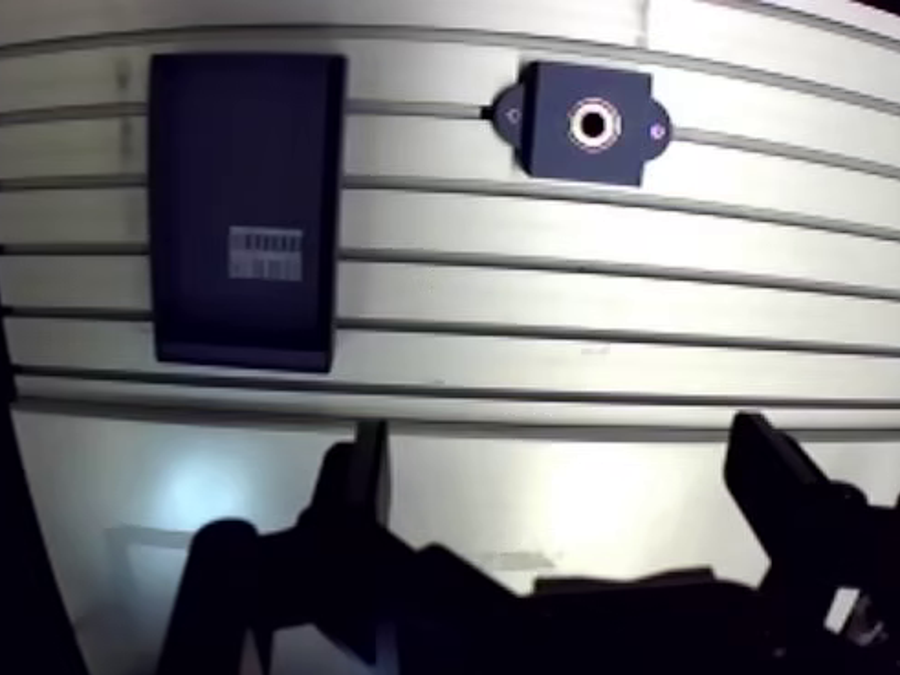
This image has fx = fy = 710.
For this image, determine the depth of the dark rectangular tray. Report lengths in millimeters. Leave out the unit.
433
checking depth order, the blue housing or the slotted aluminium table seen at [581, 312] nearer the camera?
blue housing
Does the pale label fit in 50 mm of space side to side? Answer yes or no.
yes
